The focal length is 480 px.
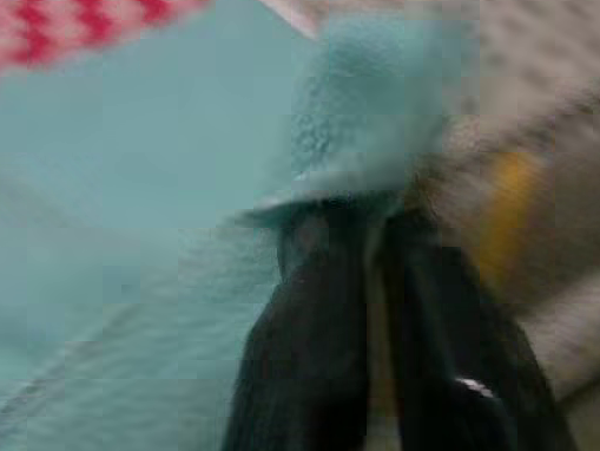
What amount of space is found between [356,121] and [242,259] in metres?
0.037

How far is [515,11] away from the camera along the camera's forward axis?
149 millimetres

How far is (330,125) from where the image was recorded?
99 millimetres

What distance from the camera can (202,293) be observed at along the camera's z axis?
0.095 meters

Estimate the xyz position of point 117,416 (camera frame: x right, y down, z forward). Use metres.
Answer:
(-0.030, 0.032, 0.083)

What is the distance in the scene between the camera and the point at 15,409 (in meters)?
0.085

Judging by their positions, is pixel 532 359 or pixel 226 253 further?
pixel 226 253

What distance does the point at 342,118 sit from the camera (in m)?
0.099

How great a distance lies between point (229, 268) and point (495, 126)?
72 mm

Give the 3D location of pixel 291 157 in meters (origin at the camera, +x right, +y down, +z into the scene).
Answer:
(-0.002, -0.015, 0.106)

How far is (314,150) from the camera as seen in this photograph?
98 mm

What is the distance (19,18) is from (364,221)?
0.693 ft

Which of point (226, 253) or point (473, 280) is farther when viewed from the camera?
point (226, 253)

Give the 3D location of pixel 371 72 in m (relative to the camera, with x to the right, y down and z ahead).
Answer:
(0.016, -0.035, 0.107)

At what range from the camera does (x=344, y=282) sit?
0.069 metres

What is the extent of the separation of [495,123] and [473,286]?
63 millimetres

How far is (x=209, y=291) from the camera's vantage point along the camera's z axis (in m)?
0.095

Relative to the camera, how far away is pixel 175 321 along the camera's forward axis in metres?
0.092

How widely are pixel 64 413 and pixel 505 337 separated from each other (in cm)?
7.2

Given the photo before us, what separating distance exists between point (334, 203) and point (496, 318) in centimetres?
3.5
